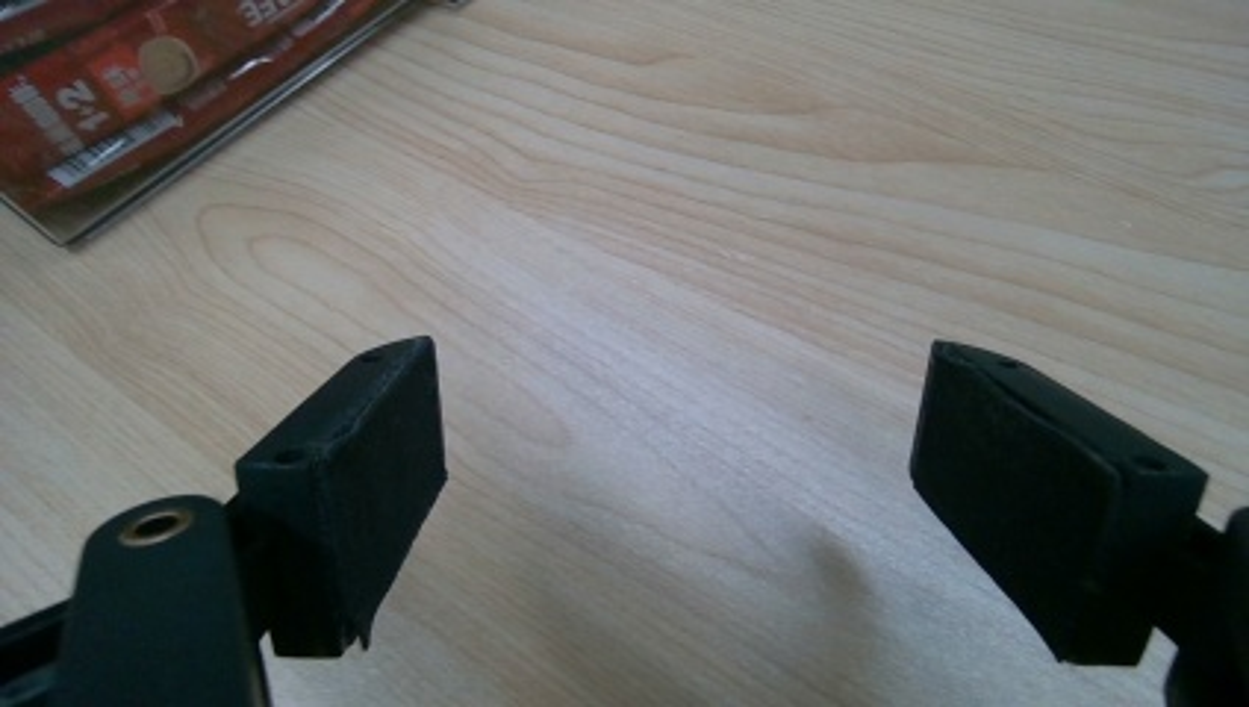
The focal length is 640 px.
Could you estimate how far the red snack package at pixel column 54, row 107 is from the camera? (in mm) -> 149 mm
